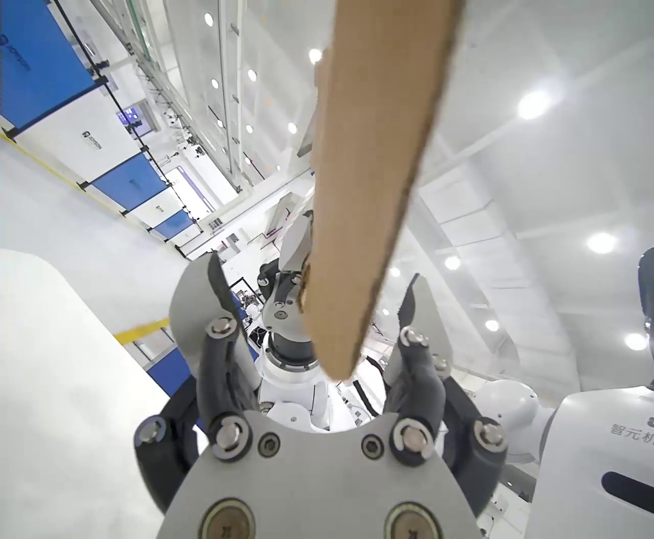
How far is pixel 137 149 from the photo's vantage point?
141.16 inches

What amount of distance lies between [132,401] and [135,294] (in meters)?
2.986

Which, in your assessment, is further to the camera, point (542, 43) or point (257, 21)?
point (257, 21)

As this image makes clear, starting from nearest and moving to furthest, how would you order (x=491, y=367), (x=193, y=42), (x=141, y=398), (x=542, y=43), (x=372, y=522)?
(x=372, y=522) → (x=141, y=398) → (x=542, y=43) → (x=193, y=42) → (x=491, y=367)

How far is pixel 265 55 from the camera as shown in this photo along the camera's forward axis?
13.781ft

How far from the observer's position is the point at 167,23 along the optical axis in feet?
15.637

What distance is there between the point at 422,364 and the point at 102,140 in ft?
15.031

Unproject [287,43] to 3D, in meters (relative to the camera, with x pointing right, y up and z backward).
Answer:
(-0.500, 3.806, -3.783)

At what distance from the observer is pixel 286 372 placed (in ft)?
0.856

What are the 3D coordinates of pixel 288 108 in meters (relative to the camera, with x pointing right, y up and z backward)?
(-0.611, 3.418, -4.865)

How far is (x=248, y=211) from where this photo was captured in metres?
6.552

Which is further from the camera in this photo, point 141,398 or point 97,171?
point 97,171

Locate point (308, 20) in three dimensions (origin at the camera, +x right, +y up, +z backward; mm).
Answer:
(-148, 3706, -3310)

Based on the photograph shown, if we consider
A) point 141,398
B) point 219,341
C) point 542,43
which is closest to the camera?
point 219,341

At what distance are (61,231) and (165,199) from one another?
121.02 inches

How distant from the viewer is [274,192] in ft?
21.937

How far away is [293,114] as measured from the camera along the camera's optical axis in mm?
4902

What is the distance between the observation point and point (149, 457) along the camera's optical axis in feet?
0.220

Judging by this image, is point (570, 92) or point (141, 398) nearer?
point (141, 398)

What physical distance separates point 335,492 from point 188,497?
3.3 centimetres

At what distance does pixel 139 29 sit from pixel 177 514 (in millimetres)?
8322

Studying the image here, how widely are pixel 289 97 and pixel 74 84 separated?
343.2 centimetres

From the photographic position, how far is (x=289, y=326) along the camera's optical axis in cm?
22.9
